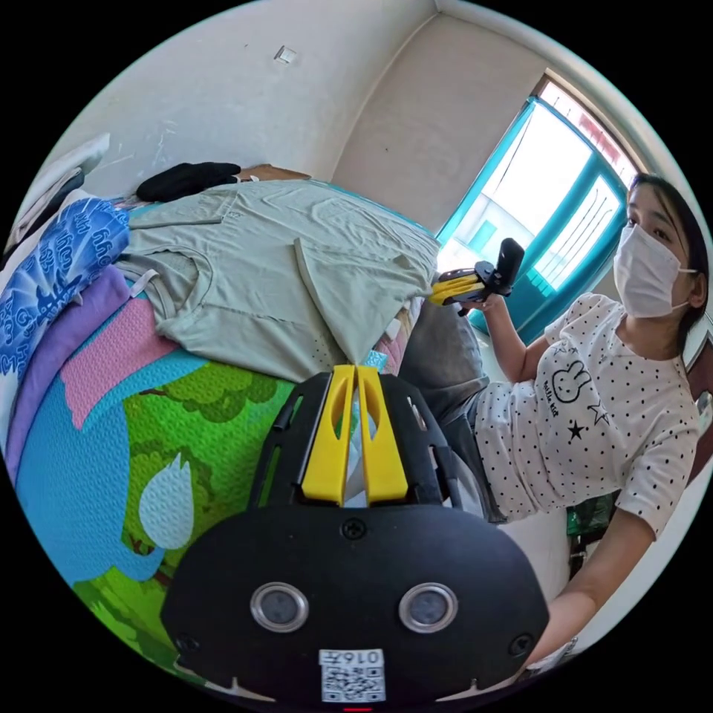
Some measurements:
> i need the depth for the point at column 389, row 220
roughly 40.2 inches
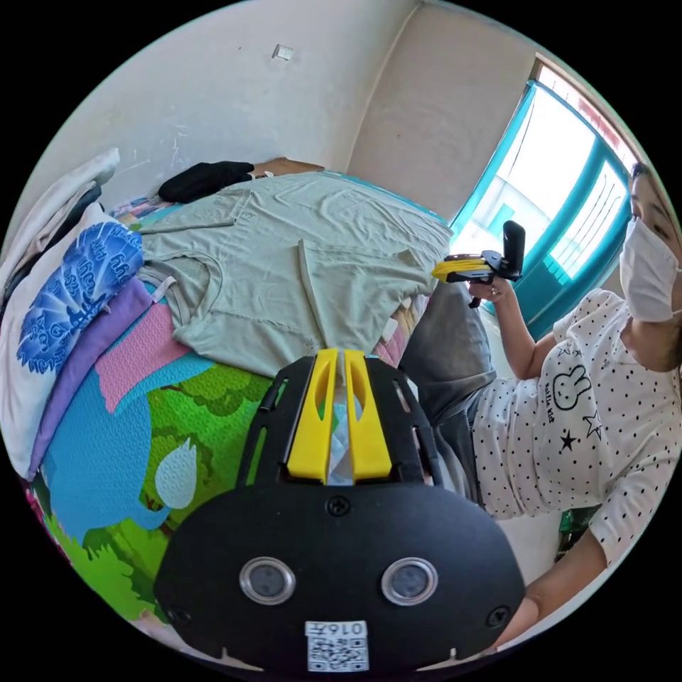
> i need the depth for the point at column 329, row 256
roughly 20.8 inches
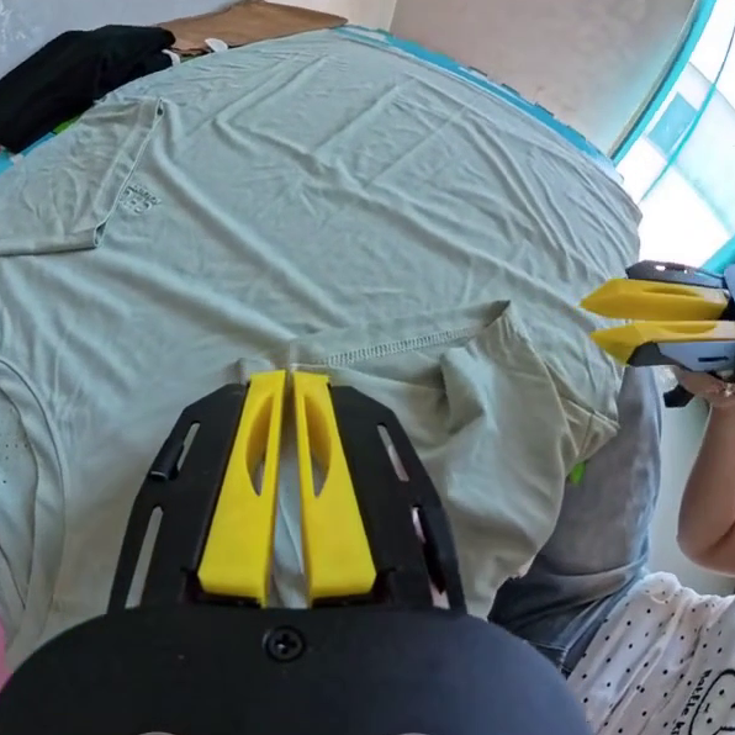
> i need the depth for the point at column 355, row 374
roughly 13.3 inches
